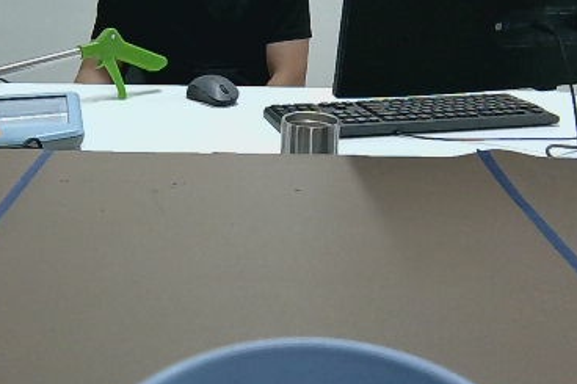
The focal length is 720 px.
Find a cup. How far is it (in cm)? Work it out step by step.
Location: (308, 132)
Edges: (281, 132), (339, 132)
Size in the image = 339 - 281 = 58 px
Physical size: about 5.6 cm
Distance = focal length * physical size / size in the image = 720 * 5.6 / 58 = 69.5 cm
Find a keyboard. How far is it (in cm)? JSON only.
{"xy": [441, 113], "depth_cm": 113.0}
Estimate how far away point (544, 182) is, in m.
0.62
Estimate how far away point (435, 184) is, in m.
0.61
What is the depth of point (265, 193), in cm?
58.1
